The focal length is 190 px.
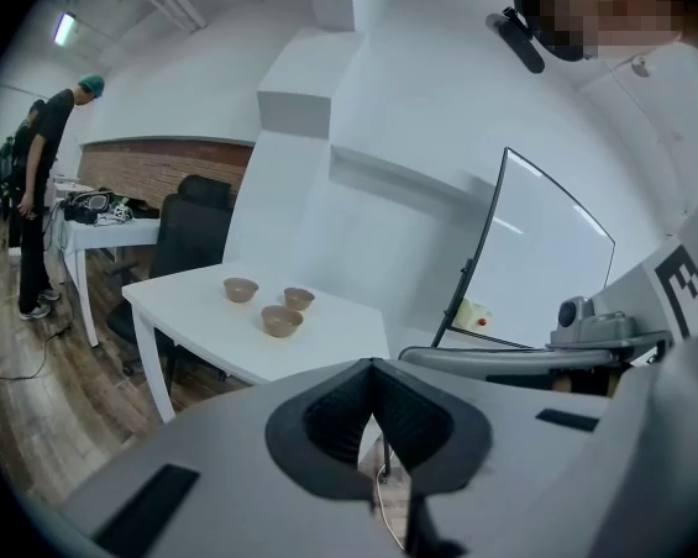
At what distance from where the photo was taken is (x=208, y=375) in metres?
1.012

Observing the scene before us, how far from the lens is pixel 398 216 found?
0.978 m

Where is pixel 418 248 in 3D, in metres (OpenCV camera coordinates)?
(0.392, -0.172, 1.001)

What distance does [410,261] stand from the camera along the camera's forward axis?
102.1 centimetres

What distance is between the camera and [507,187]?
592 mm

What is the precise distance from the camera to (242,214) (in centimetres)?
90.3

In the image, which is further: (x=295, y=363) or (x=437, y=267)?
(x=437, y=267)

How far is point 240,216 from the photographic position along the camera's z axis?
907mm

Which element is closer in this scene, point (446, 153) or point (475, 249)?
point (446, 153)

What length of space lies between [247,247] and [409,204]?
911mm

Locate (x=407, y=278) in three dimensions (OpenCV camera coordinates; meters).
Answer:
(0.335, -0.002, 1.043)

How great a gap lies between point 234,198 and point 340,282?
0.904 m

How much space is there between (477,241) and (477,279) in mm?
408

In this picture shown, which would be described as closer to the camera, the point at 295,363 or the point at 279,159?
the point at 295,363

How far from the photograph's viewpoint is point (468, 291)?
0.698 m

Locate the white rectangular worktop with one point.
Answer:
(194, 300)

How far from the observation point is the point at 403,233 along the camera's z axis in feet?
3.264

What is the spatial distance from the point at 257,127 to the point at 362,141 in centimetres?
64.6
